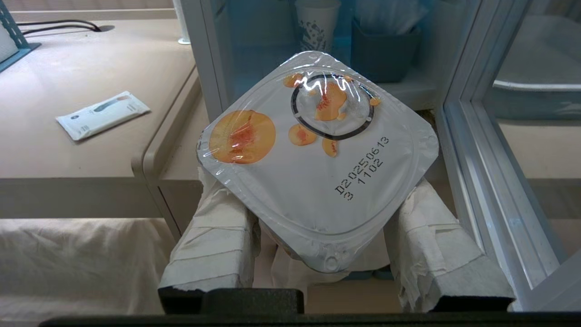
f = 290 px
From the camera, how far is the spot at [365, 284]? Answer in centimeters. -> 77.8 centimeters.
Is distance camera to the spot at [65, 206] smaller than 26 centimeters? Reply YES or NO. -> NO.
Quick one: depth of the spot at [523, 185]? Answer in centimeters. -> 26.9 centimeters.
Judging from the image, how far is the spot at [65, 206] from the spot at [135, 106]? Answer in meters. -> 0.192 meters.
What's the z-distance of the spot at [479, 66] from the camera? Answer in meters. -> 0.358 meters.
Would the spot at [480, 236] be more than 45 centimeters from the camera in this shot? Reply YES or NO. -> NO.
